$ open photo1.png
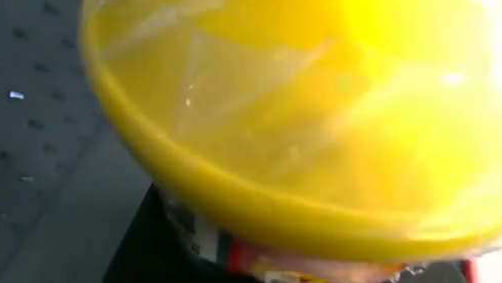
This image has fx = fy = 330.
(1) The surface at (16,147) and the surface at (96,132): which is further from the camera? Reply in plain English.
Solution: The surface at (96,132), it's more distant.
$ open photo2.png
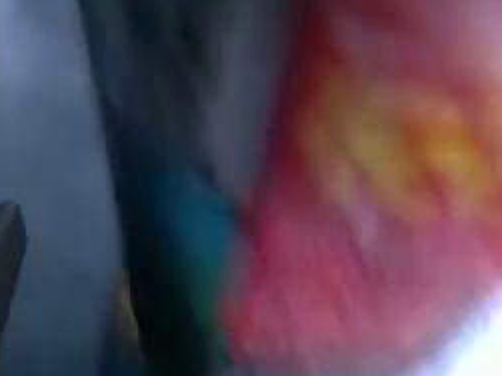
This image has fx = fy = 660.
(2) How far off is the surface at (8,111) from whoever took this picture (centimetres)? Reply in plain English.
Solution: It's 27.9 centimetres away.
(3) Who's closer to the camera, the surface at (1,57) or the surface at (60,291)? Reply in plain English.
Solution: Should be the surface at (60,291).
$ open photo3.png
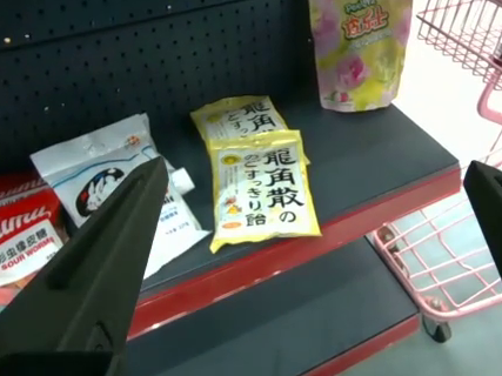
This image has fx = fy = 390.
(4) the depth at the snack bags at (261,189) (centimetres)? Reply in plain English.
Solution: About 49.0 centimetres.
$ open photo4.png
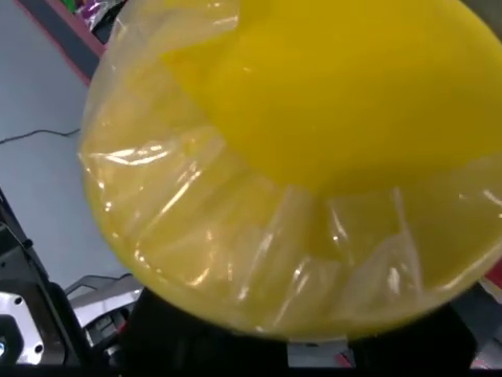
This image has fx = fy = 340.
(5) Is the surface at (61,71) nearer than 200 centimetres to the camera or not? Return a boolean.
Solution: True
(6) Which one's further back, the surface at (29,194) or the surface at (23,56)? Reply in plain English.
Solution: That would be the surface at (23,56).
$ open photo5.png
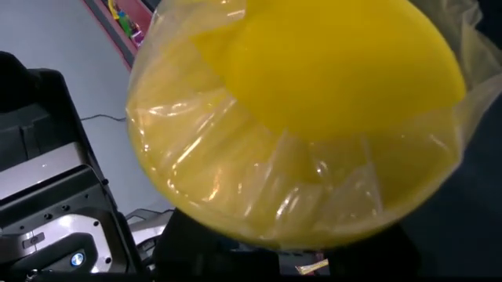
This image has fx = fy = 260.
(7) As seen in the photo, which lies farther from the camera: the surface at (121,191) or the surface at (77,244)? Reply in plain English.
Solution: It would be the surface at (121,191).
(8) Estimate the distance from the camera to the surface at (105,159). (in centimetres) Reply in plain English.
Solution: About 132.2 centimetres from the camera.
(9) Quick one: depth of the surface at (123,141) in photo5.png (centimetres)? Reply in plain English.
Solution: Somewhere near 135.2 centimetres.
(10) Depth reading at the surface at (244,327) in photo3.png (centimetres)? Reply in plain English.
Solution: Somewhere near 79.0 centimetres.
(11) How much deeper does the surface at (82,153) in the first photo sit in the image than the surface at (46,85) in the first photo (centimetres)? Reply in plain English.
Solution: Roughly 4.0 centimetres.
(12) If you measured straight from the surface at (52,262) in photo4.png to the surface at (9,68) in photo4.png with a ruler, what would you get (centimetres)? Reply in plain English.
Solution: The distance is about 96.6 centimetres.
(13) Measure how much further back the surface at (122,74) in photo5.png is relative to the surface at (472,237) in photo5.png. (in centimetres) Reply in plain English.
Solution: by 138.7 centimetres
